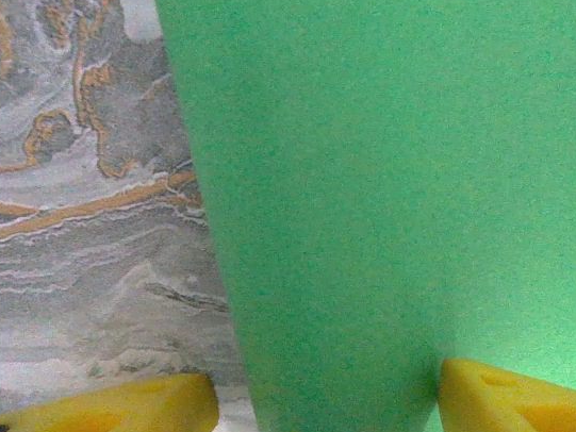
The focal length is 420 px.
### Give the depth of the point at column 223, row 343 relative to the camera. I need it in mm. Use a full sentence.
From the viewpoint of this photo, the point at column 223, row 343 is 88 millimetres away.

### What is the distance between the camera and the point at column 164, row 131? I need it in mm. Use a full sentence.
The point at column 164, row 131 is at a depth of 75 millimetres.

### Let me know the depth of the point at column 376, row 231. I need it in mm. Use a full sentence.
The estimated depth of the point at column 376, row 231 from the camera is 81 millimetres.

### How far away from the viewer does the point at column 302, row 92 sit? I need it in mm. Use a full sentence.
Seen from the camera, the point at column 302, row 92 lies at a depth of 74 millimetres.

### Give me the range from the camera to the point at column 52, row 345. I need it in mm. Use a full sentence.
The depth of the point at column 52, row 345 is 84 millimetres.

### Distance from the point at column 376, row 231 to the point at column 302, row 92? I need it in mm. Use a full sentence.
The Euclidean distance from the point at column 302, row 92 to the point at column 376, row 231 measures 30 millimetres.

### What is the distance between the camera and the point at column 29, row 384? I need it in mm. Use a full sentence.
In camera coordinates, the point at column 29, row 384 has a depth of 86 millimetres.

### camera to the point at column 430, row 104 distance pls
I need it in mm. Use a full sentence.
The camera sees the point at column 430, row 104 at a depth of 76 millimetres.

